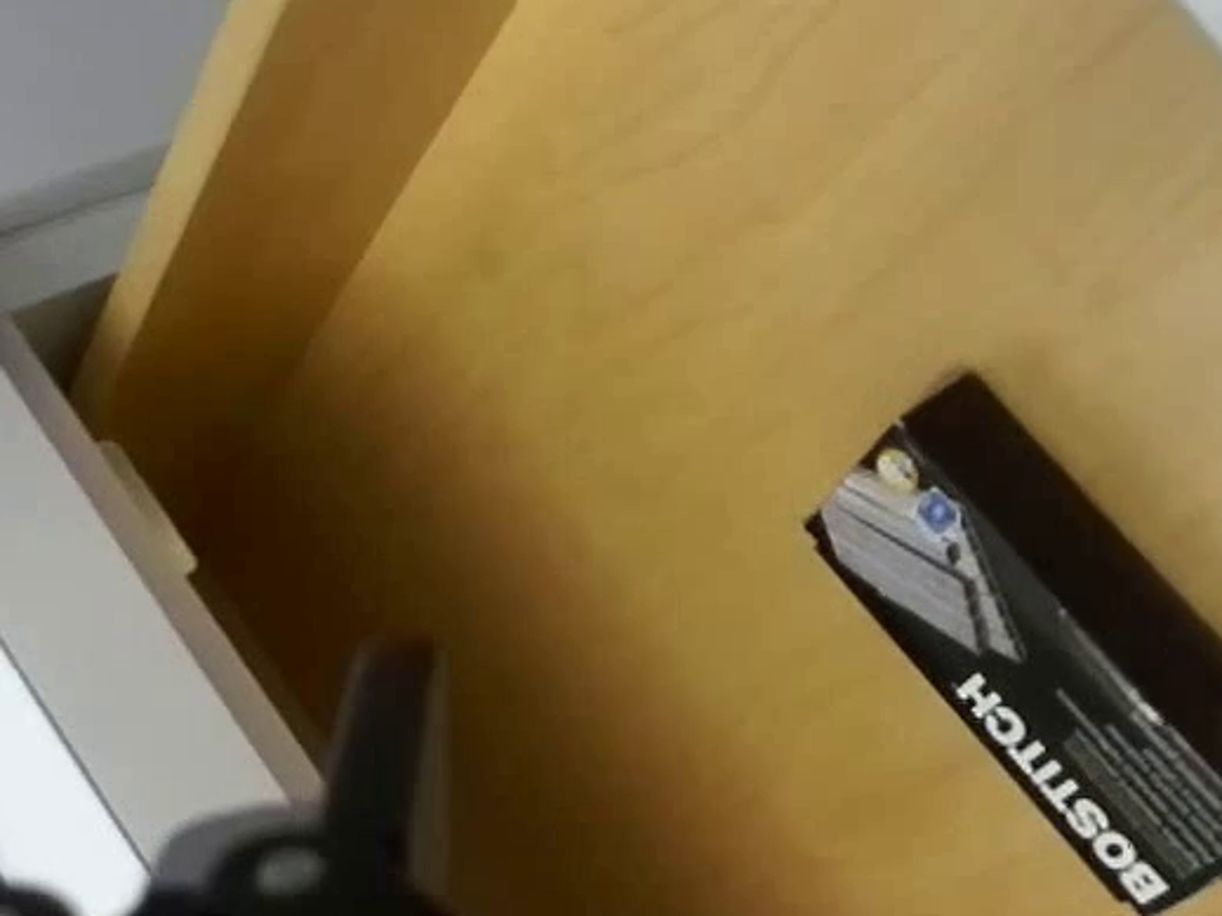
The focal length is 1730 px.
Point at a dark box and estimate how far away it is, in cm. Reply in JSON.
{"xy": [1124, 719], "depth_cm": 34.7}
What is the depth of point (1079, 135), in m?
0.32
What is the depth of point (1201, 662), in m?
0.35
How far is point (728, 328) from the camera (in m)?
0.40
